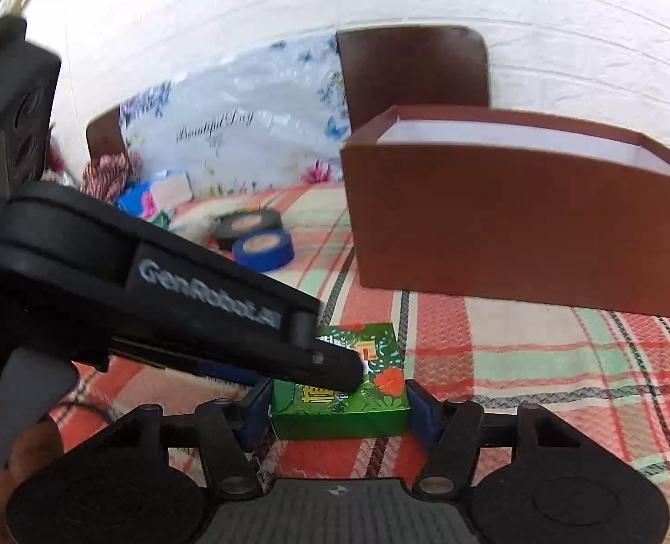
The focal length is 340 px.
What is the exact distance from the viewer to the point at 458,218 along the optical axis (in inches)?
7.40

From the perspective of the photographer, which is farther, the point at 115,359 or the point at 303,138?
the point at 303,138

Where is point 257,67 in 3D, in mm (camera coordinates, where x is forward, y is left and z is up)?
(461, 124, 330)

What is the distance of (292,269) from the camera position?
28.4cm

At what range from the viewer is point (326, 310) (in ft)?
0.74

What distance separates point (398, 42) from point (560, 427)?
0.49m

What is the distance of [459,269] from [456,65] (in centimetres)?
35.4

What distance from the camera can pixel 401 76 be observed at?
1.373 ft

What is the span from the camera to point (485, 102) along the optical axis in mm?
402

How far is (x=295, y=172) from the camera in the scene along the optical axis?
0.53 meters

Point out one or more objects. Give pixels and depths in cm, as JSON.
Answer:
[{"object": "floral plastic bag", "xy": [225, 134], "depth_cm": 52.9}]

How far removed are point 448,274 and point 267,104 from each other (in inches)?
16.72

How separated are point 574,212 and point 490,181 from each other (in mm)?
54

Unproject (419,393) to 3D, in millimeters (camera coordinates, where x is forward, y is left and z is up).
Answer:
(112, -30, -43)

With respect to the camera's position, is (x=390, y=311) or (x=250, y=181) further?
(x=250, y=181)

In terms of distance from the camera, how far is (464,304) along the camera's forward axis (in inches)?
8.34

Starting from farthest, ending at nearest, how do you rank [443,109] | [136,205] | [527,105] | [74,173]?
[74,173]
[136,205]
[527,105]
[443,109]

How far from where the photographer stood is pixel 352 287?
0.810ft
